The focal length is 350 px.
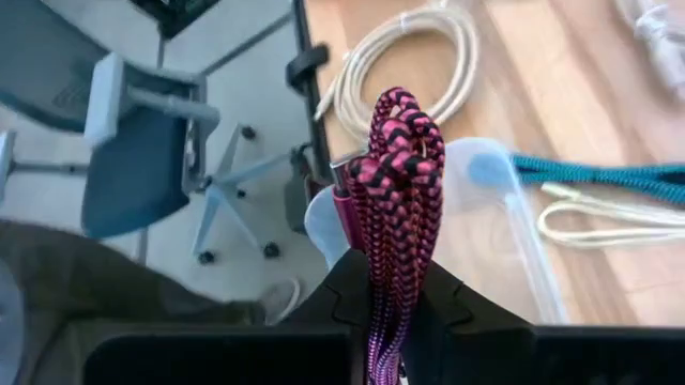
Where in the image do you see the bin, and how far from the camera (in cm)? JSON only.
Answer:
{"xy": [503, 193], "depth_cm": 26.2}

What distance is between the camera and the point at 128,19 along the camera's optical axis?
3010 millimetres

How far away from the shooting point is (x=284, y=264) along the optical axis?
137.6cm

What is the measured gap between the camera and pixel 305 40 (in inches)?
16.88

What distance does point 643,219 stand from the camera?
212 mm

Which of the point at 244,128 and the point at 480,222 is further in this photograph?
the point at 244,128

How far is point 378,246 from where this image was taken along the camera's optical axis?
2.92 inches

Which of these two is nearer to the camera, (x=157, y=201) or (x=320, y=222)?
(x=320, y=222)

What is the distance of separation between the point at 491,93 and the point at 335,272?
0.264 m

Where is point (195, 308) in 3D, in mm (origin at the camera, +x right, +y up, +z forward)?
(-456, -349, 1060)

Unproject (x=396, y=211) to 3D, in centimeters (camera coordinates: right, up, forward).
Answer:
(1.1, -0.3, 7.0)

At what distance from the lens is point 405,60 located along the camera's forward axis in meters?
0.342

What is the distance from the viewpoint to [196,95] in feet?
3.887

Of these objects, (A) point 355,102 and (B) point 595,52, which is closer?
(B) point 595,52

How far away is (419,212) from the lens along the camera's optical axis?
0.072m

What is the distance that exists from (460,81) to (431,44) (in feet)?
0.227

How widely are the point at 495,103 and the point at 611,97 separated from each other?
0.255 feet

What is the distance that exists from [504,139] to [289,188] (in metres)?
0.182
